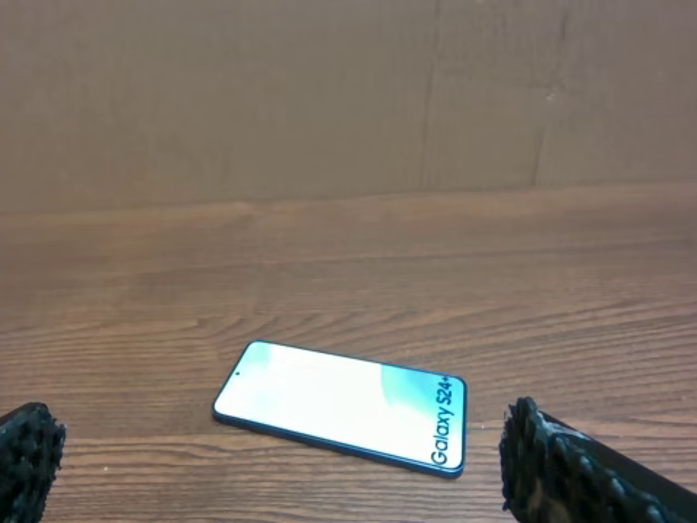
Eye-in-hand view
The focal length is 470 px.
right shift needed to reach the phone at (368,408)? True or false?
True
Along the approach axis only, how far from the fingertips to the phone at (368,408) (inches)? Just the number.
6
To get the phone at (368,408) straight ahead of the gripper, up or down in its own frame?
down
